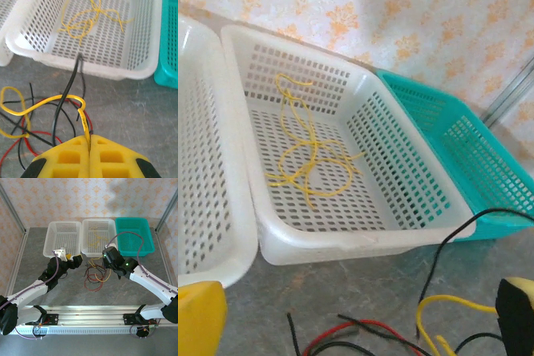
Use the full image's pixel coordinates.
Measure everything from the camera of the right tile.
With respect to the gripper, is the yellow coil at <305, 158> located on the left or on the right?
left
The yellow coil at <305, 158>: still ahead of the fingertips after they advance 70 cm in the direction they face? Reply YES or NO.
NO
